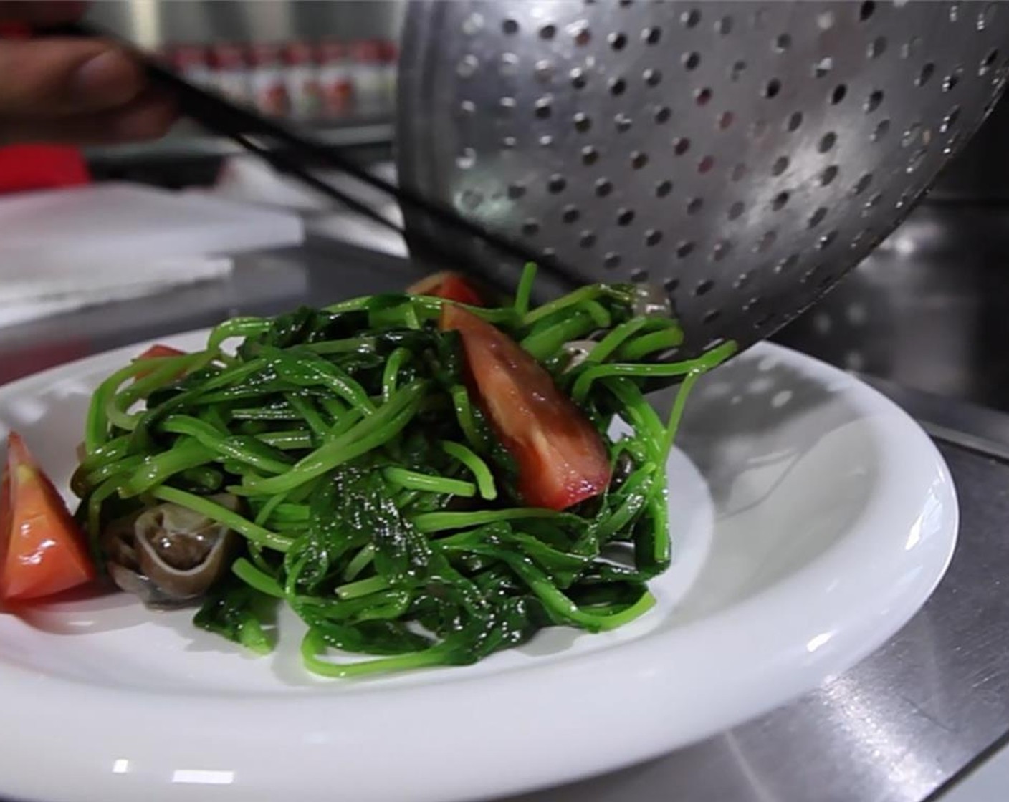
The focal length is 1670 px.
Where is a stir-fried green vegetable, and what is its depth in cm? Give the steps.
Pixel: (390, 475)
Edges: (73, 485), (663, 470)
Size in pixels = √((663 − 73)² + (485 − 470)²) = 590 px
Real size ≈ 15.9 cm
Distance from the camera = focal length × real size / size in pixels = 1670 × 15.9 / 590 = 45.0 cm
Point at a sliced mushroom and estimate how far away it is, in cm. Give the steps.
Pixel: (170, 553)
Edges: (109, 567), (235, 537)
Size in pixels = √((235 − 109)² + (567 − 537)²) = 130 px
Real size ≈ 3.4 cm
Distance from the camera = focal length × real size / size in pixels = 1670 × 3.4 / 130 = 43.7 cm
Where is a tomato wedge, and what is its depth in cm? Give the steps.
Pixel: (532, 417)
Edges: (453, 303), (586, 498)
Size in pixels = √((586 − 453)² + (498 − 303)²) = 236 px
Real size ≈ 6.2 cm
Distance from the camera = focal length × real size / size in pixels = 1670 × 6.2 / 236 = 43.9 cm
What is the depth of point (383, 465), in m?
0.446
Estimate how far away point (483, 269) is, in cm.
56.7
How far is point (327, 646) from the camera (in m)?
0.417
